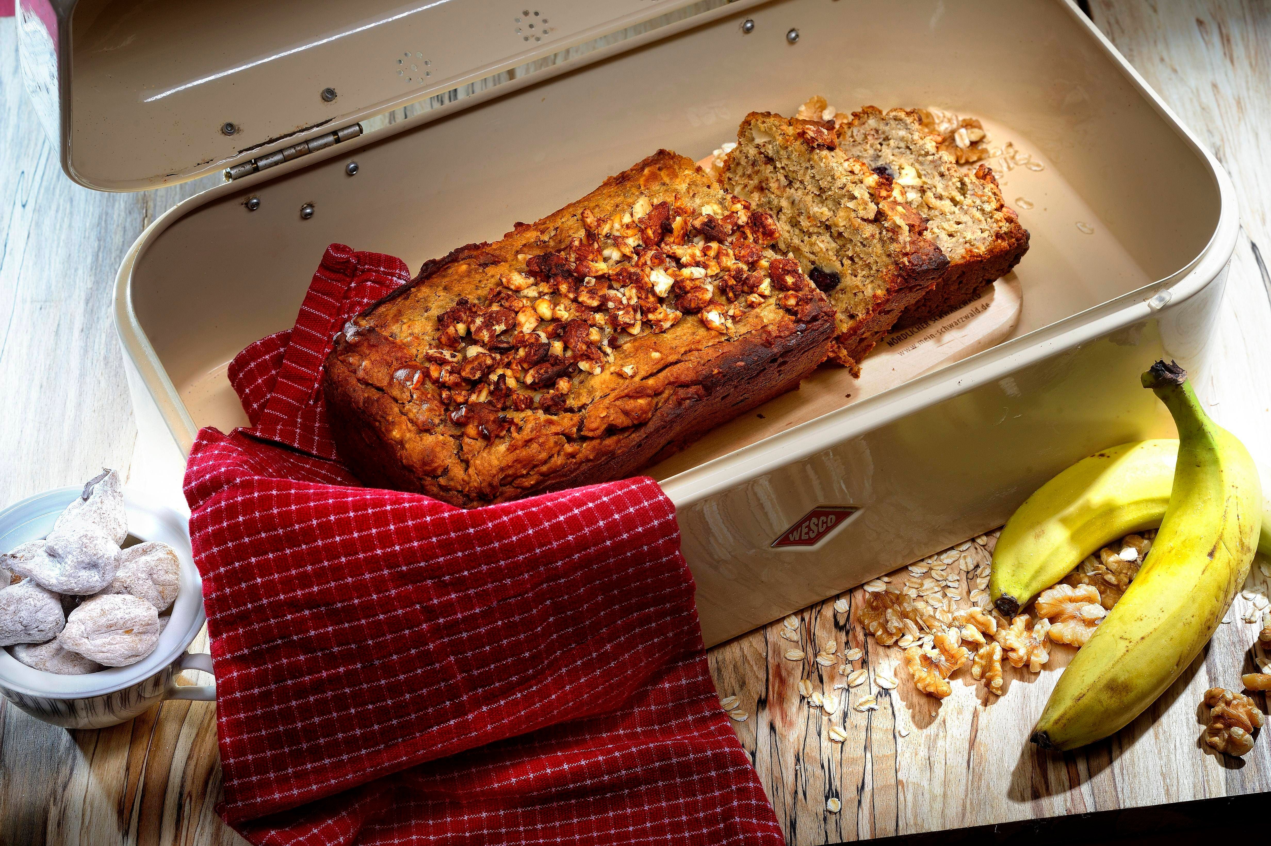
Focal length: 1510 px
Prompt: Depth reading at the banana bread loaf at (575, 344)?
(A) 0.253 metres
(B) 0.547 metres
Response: B

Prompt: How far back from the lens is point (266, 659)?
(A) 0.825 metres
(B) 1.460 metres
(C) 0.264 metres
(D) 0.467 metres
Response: D

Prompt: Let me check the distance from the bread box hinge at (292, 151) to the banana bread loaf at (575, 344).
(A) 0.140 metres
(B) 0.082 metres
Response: A

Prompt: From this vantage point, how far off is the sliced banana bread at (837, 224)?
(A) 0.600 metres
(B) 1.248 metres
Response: A

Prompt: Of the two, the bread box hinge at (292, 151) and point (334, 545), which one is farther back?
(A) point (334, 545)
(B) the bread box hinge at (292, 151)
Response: B

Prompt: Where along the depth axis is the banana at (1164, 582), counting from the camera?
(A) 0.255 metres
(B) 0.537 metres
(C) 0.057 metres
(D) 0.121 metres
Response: B

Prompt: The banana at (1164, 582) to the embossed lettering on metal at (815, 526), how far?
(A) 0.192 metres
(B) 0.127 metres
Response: B

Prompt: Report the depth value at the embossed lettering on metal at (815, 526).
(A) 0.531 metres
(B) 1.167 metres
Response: A

